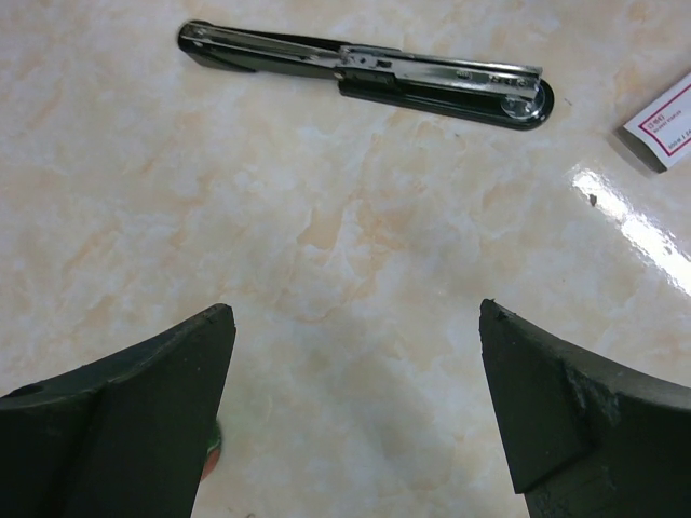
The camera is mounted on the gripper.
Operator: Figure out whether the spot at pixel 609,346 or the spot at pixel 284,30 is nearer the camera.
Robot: From the camera's viewpoint, the closer of the spot at pixel 284,30 and the spot at pixel 609,346 is the spot at pixel 609,346.
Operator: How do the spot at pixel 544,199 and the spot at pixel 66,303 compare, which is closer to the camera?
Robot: Checking the spot at pixel 544,199 against the spot at pixel 66,303, the one with less depth is the spot at pixel 544,199.
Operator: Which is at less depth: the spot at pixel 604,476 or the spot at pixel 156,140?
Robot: For the spot at pixel 604,476 versus the spot at pixel 156,140, closer to the camera is the spot at pixel 604,476.
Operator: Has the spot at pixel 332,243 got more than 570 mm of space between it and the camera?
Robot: No
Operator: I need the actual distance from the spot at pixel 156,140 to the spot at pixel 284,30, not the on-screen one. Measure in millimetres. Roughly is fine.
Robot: A string stretched from the spot at pixel 156,140 to the spot at pixel 284,30 would measure 143 mm.
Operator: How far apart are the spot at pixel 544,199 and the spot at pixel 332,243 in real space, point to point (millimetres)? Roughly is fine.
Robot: The spot at pixel 332,243 lies at a distance from the spot at pixel 544,199 of about 151 mm.
